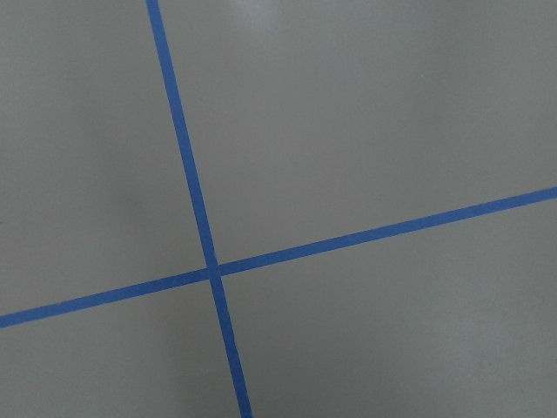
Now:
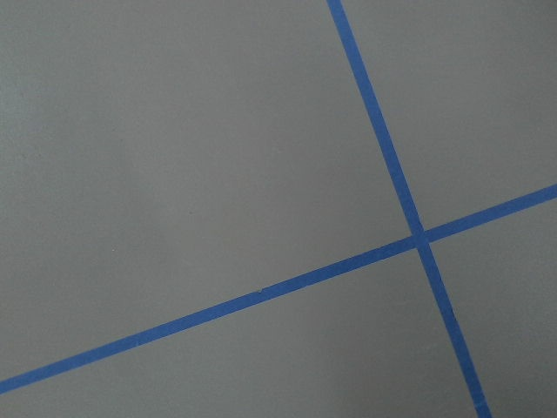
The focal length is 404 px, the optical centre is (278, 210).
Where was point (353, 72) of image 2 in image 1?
[172, 115]
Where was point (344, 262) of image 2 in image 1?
[142, 285]
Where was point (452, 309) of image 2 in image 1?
[233, 338]
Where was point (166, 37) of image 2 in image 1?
[1, 54]
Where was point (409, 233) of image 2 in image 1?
[204, 266]
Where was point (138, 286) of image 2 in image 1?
out of view
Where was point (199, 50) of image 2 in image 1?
[31, 72]
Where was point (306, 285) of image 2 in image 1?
[104, 302]
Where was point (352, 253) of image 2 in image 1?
[150, 278]
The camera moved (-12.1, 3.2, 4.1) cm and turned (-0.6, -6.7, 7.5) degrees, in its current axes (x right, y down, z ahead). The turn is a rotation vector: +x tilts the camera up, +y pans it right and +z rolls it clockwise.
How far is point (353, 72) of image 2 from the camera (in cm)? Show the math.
Same point in image 1: (172, 115)
Lens distortion: small
Without the rotation = (172, 115) rotated by (0.6, 6.7, -7.5) degrees = (210, 124)
Shift in x = 210 − 353 = -143 px
Pixels from centre = 210 − 278 = -68 px
Depth = (focal length × move right − pixels from centre × move ahead) ÷ shift = (404 × (-12.1) − (-68) × 4.1) ÷ (-143) = (-4888.4 − (-278.8)) ÷ (-143) = -4609.6 ÷ (-143) = 32.2 cm
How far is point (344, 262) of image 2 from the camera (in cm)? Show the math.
Same point in image 1: (142, 285)
Lens distortion: small
Without the rotation = (142, 285) rotated by (0.6, 6.7, -7.5) degrees = (203, 292)
Shift in x = 203 − 344 = -141 px
Pixels from centre = 203 − 278 = -75 px
Depth = (focal length × move right − pixels from centre × move ahead) ÷ shift = (404 × (-12.1) − (-75) × 4.1) ÷ (-141) = (-4888.4 − (-307.5)) ÷ (-141) = -4580.9 ÷ (-141) = 32.5 cm
